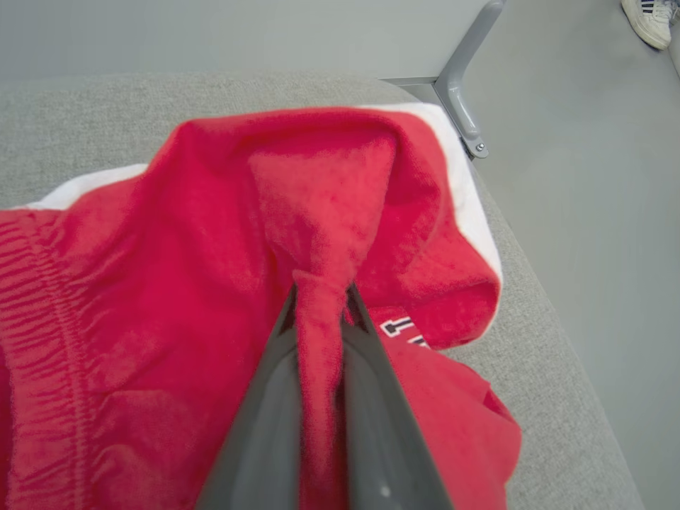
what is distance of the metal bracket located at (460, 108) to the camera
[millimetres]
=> 713 millimetres
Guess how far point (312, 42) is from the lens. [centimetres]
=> 55.8 centimetres
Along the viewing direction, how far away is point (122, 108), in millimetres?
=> 173 millimetres
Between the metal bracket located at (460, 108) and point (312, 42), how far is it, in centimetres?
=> 32.7 centimetres
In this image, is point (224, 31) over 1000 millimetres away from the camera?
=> no
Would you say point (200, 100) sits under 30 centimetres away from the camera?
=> yes
